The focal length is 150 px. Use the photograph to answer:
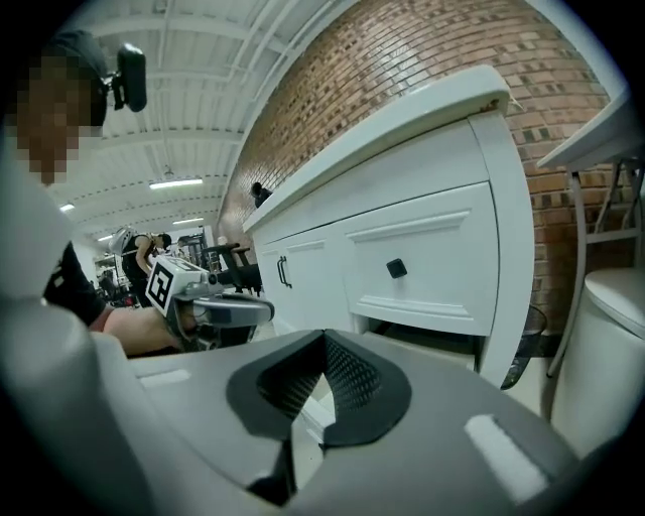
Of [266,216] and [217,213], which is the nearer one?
[266,216]

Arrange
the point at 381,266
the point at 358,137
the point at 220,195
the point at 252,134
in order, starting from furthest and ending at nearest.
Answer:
1. the point at 220,195
2. the point at 252,134
3. the point at 381,266
4. the point at 358,137

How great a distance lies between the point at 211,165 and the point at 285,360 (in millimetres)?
4159

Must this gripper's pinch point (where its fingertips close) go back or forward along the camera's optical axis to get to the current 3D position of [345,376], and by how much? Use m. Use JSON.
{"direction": "back", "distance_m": 0.032}

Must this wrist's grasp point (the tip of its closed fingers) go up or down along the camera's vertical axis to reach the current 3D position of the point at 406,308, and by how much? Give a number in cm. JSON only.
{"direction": "down", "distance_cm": 3.9}

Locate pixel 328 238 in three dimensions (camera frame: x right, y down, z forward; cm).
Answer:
(1.0, -4.4, 36.0)

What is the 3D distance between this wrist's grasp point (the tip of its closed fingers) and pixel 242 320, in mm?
115

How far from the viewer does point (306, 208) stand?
0.40 meters

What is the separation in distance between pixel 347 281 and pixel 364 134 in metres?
0.29

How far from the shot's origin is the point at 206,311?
0.16 meters

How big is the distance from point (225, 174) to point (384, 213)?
171.74 inches

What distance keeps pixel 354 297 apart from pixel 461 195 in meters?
0.28

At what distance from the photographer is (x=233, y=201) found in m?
2.94

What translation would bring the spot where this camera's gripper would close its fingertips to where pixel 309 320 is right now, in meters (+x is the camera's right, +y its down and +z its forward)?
(-0.042, 0.177, 0.414)

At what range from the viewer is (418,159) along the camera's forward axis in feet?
0.57

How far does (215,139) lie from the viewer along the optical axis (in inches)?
72.04

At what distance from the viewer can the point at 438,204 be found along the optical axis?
170 millimetres

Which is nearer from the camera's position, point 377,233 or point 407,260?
point 407,260

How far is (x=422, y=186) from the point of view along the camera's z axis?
0.18 meters

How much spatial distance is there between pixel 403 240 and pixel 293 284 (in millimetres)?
422

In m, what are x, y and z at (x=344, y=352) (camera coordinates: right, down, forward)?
(0.012, 0.054, 0.078)

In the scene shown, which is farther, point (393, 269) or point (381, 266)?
point (381, 266)

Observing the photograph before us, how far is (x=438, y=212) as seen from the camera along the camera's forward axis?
0.567 feet

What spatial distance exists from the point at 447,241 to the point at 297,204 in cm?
37.4

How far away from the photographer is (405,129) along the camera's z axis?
154mm

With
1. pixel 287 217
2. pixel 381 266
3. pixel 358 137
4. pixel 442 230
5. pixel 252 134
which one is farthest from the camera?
pixel 252 134

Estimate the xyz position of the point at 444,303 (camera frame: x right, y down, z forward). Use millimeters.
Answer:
(185, 72, 191)
